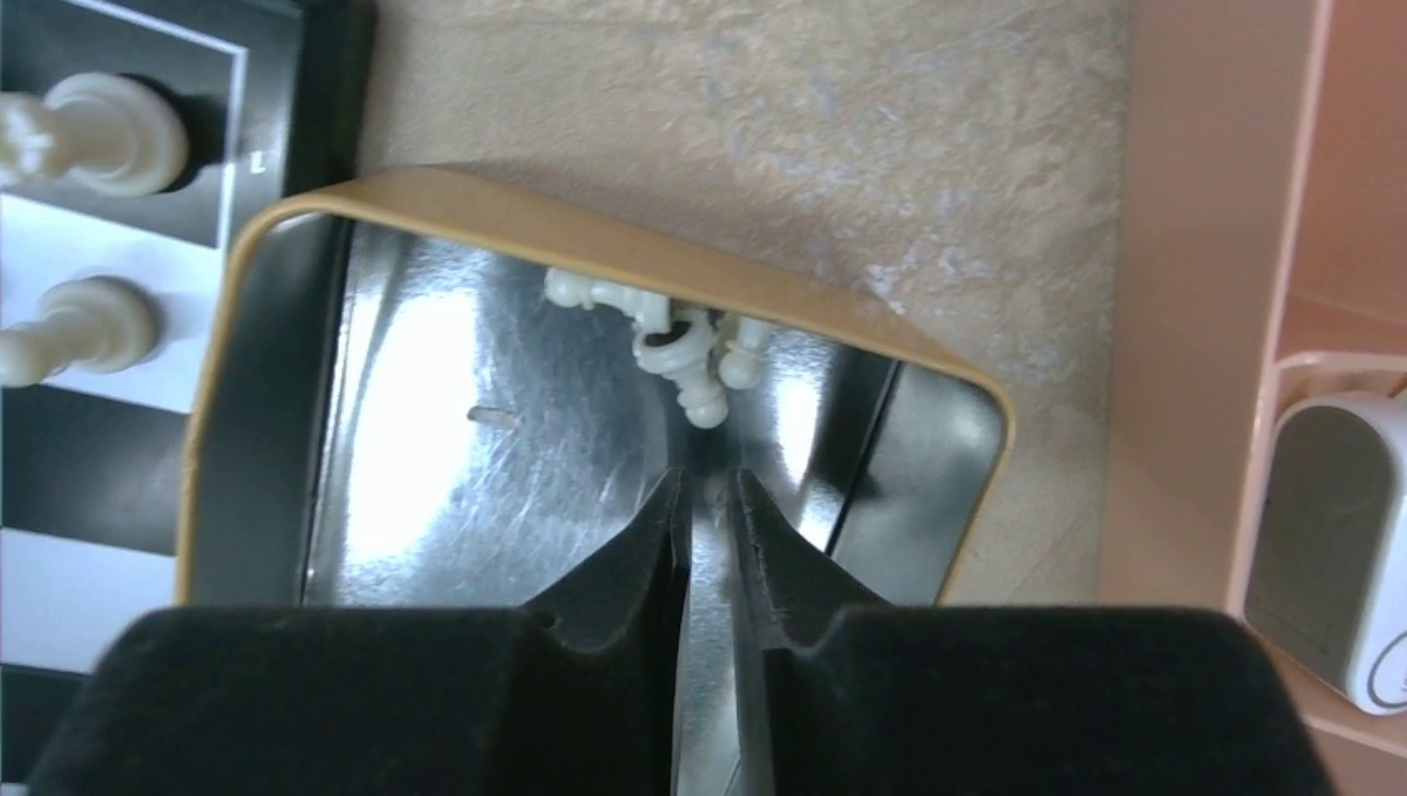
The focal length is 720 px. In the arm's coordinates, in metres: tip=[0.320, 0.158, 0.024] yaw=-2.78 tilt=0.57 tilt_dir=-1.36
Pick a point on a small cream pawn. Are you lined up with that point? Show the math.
Small cream pawn: at (90, 332)
Going straight down, the gripper lands at: (704, 460)
Gap right in the image ≈ -0.101 m
Gap up in the image ≈ 0.038 m
Image right, in the arm's axes = (cos(yaw), sin(yaw)) = (cos(-2.78), sin(-2.78)) = (-0.935, -0.354)
Image up, in the arm's axes = (-sin(yaw), cos(yaw)) = (0.354, -0.935)
Move = gap right × image right + gap up × image up = -0.101 × (-0.935, -0.354) + 0.038 × (0.354, -0.935) = (0.108, 0.000) m
New position = tip + move = (0.320, 0.158) + (0.108, 0.000) = (0.428, 0.158) m
Distance to move = √(0.108² + 0.000²) = 0.108 m
Lined up (within 0.02 m)? 0.108 ≥ 0.02, so no
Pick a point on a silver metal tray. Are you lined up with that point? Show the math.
Silver metal tray: at (490, 451)
Going straight down, the gripper lands at: (704, 460)
Gap right in the image ≈ -0.046 m
Gap up in the image ≈ 0.005 m
Image right, in the arm's axes = (cos(yaw), sin(yaw)) = (cos(-2.78), sin(-2.78)) = (-0.935, -0.354)
Image up, in the arm's axes = (-sin(yaw), cos(yaw)) = (0.354, -0.935)
Move = gap right × image right + gap up × image up = -0.046 × (-0.935, -0.354) + 0.005 × (0.354, -0.935) = (0.045, 0.012) m
New position = tip + move = (0.320, 0.158) + (0.045, 0.012) = (0.365, 0.170) m
Distance to move = √(0.045² + 0.012²) = 0.047 m
Lined up (within 0.02 m)? 0.047 ≥ 0.02, so no
